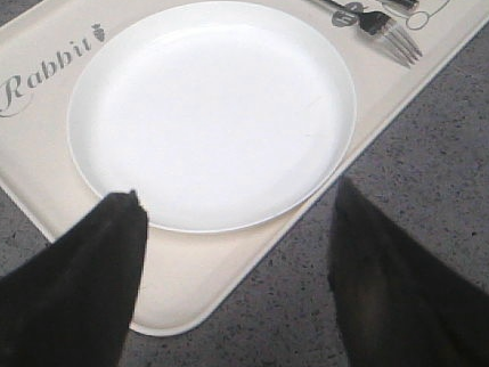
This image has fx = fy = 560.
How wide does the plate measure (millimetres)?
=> 182
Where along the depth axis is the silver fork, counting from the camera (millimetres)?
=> 398
